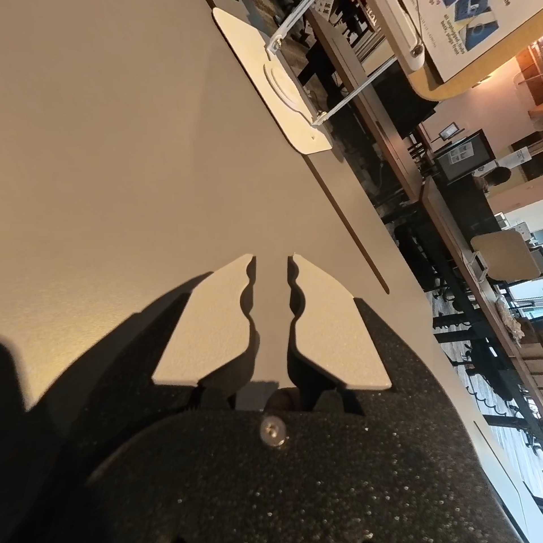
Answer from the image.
[request] Depth estimate for the white flat base plate at pixel (264, 76), please. Reply in plain English.
[reply] I'd say 13.4 in.
[request] distance camera pixel (17, 354)
Reply in plain English.
[reply] Roughly 3.8 in.
[request] I need to know if pixel (434, 177) is closer than 150 in to the camera.
[reply] Yes.
[request] From the viewpoint of this shot, is pixel (209, 241) under 5 in away?
[reply] No.
